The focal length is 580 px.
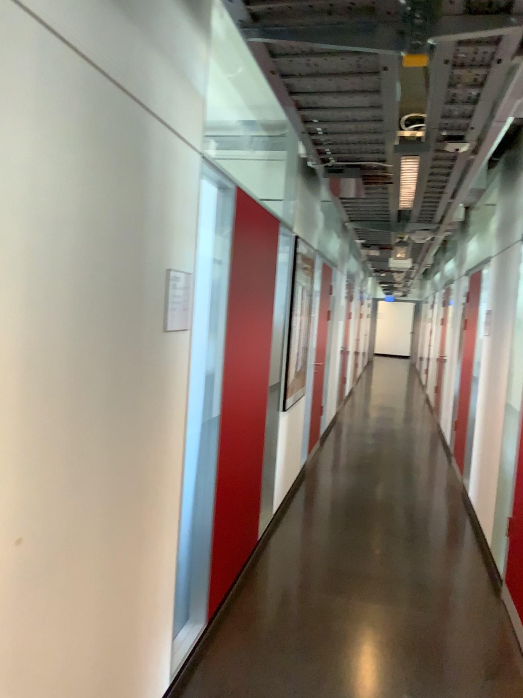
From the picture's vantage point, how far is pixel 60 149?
1.28m

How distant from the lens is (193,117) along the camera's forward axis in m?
2.04

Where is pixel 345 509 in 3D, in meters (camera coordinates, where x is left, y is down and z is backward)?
(-0.68, 1.33, -4.59)

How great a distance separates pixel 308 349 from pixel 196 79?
306cm

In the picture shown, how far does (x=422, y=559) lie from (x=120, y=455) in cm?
277

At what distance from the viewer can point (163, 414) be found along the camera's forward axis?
1998mm

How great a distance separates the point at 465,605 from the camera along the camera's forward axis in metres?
3.25

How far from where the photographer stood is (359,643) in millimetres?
2791

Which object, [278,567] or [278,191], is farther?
[278,191]

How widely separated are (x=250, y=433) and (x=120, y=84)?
218cm

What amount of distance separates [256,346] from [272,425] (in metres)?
0.76

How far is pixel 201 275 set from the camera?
243 centimetres

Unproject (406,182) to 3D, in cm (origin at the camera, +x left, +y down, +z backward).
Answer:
(-79, -86, -314)

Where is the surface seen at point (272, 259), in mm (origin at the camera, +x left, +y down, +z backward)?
(-71, -491, -3469)

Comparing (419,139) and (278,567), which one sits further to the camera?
(278,567)

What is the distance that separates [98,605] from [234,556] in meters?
1.61

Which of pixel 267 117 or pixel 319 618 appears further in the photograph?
pixel 267 117

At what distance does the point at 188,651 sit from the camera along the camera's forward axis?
2.52 meters

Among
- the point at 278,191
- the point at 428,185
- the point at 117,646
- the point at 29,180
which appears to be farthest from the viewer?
the point at 278,191

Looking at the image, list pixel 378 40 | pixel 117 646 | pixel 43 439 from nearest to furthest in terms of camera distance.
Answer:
1. pixel 43 439
2. pixel 378 40
3. pixel 117 646

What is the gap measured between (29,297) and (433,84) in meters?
1.38

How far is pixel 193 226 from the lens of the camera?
219 centimetres

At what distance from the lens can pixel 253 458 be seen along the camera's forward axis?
343 centimetres
